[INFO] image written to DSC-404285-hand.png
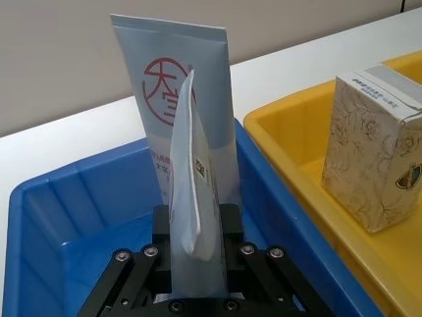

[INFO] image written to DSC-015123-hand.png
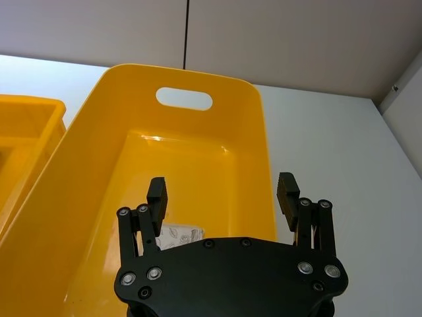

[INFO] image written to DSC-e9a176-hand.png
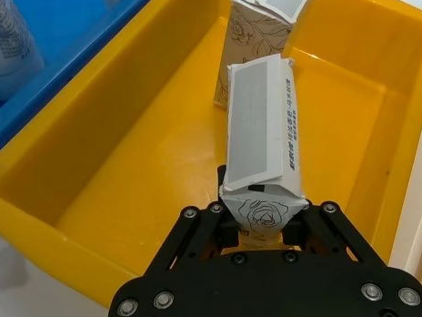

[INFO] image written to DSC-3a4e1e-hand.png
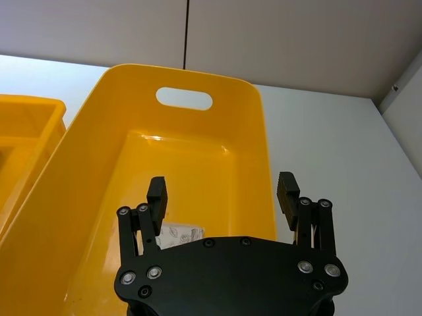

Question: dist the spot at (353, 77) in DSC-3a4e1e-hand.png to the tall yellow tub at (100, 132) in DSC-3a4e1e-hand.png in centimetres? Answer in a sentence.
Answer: I get 48 centimetres.

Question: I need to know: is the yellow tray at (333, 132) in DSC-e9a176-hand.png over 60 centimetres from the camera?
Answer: No

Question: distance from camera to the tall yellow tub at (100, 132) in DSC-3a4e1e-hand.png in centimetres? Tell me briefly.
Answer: About 31 centimetres.

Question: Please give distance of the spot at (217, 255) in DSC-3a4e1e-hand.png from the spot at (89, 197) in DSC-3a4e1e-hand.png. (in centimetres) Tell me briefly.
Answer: Roughly 23 centimetres.

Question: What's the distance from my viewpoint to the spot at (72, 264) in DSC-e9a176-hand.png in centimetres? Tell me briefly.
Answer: Around 15 centimetres.

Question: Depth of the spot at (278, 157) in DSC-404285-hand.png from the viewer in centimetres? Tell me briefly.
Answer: 27 centimetres.

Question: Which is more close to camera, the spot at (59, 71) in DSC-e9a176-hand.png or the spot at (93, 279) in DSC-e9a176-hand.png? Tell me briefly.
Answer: Going with the spot at (93, 279) in DSC-e9a176-hand.png.

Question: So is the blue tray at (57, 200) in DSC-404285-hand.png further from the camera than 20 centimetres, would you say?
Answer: Yes

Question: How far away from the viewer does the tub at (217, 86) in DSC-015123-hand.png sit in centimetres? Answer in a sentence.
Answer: It's 34 centimetres away.

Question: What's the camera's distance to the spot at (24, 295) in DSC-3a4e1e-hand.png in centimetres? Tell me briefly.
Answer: Looks like 20 centimetres.

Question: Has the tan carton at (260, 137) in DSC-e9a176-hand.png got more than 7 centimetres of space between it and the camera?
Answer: Yes

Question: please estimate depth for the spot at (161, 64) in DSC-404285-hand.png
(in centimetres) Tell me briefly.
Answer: Close to 20 centimetres.

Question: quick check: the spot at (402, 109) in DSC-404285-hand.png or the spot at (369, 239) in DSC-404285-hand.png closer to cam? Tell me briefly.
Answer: Should be the spot at (402, 109) in DSC-404285-hand.png.

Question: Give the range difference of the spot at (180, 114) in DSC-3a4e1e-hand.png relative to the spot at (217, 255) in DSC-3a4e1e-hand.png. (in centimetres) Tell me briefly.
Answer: Looks like 27 centimetres.

